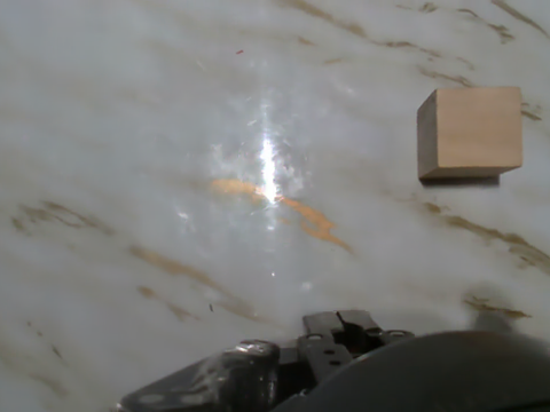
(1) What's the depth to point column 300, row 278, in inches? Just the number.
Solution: 14.3
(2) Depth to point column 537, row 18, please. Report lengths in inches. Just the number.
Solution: 14.8
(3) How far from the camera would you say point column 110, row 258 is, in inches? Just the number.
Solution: 14.4
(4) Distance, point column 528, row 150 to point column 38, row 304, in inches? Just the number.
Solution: 14.2
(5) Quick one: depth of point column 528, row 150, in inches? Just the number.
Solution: 14.5
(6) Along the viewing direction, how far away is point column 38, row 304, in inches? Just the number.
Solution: 14.3
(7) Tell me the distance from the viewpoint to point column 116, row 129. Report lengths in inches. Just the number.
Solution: 14.7
